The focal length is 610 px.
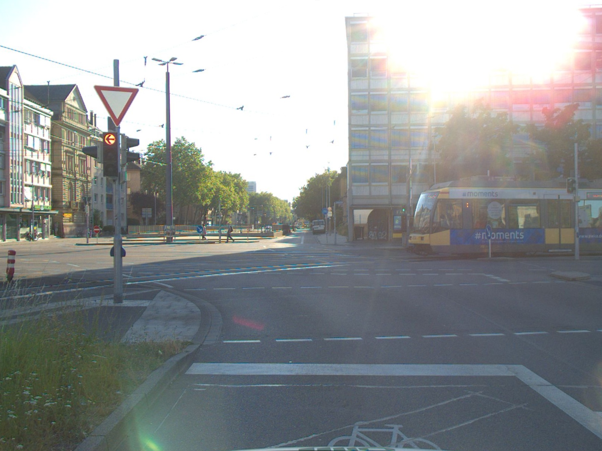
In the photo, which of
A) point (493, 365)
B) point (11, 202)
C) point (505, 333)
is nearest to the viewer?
point (493, 365)

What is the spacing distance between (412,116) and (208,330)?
1916 inches

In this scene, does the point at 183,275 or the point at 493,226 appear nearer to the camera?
the point at 183,275

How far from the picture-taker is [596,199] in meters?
27.7

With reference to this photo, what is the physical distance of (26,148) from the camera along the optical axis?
75.2m

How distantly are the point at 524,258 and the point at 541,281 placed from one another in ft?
31.3

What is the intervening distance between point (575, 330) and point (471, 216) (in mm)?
20588

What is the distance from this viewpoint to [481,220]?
26249 millimetres

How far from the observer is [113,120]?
1165cm

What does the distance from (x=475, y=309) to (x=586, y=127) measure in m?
41.7

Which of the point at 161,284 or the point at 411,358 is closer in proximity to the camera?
the point at 411,358

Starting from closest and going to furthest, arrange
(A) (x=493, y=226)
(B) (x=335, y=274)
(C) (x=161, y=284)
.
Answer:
(C) (x=161, y=284)
(B) (x=335, y=274)
(A) (x=493, y=226)

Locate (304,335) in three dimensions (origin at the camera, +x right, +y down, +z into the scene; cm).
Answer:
(5, 147, 848)

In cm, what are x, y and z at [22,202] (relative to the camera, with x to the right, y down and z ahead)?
(-3316, -258, 7299)

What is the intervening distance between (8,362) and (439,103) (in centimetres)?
5277

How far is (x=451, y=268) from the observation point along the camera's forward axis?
20156 mm

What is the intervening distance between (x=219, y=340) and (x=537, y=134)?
45769 mm

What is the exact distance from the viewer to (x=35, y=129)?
77818mm

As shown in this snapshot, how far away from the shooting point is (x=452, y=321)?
380 inches

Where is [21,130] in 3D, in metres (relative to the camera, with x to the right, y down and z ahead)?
(-33.23, -10.78, 73.06)

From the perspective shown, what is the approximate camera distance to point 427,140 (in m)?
54.6

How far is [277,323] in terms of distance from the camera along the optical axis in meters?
9.57

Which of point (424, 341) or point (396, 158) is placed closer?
point (424, 341)
